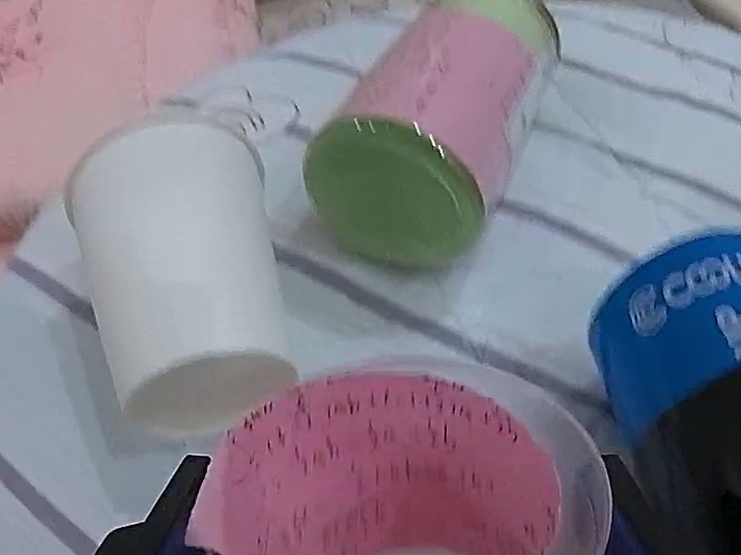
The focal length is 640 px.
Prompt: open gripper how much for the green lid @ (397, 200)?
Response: 63 mm

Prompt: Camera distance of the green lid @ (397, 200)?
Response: 211 mm

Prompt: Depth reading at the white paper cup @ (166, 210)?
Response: 175 mm

